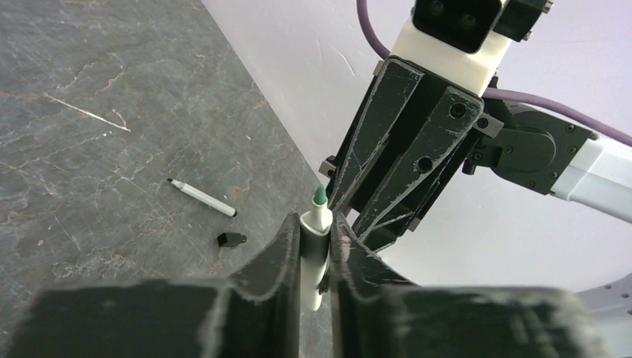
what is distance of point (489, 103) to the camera 24.3 centimetres
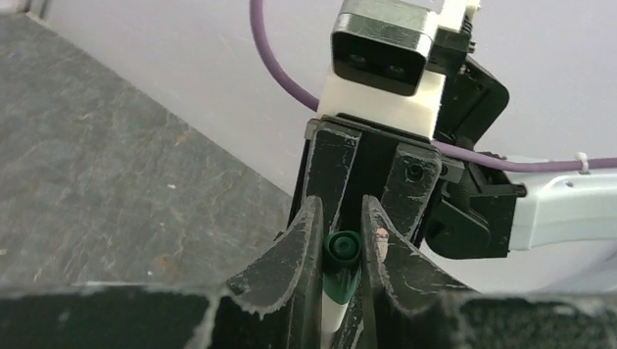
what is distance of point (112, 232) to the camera 46.8 centimetres
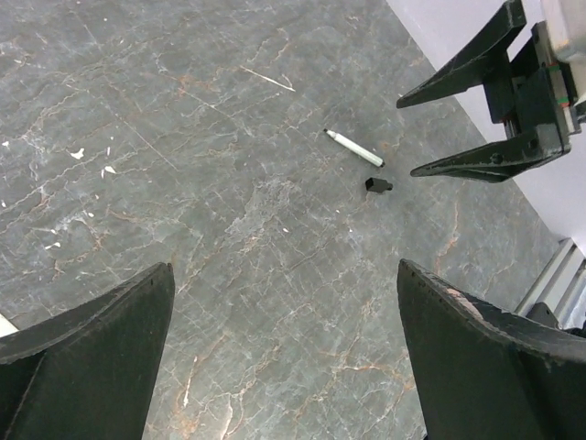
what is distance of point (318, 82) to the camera 49.6 centimetres
